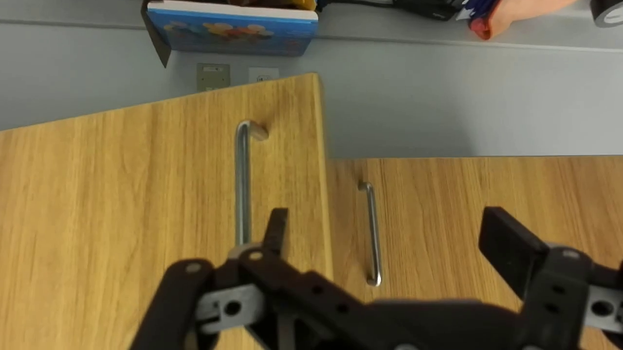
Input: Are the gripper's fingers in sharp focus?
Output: No, they look blurry.
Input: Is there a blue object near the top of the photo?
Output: Yes, there is.
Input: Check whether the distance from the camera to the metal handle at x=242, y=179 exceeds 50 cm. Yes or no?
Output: No.
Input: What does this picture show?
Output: A dark gripper is in front of wood-grain cabinet doors with metal handles, with a grey wall and assorted items along the top edge.
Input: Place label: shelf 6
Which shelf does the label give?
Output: Shelf 6
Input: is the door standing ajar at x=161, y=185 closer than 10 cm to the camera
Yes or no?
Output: No.
